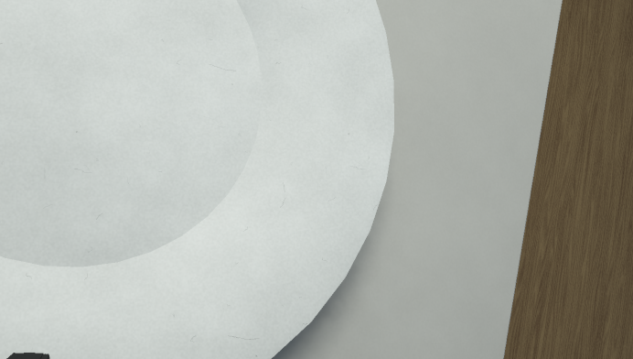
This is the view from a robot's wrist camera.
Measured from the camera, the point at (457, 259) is 224 mm away.
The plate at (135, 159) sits 178 mm from the camera.
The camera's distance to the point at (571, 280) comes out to 1414 mm.
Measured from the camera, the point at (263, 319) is 176 mm away.
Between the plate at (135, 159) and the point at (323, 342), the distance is 82 mm.
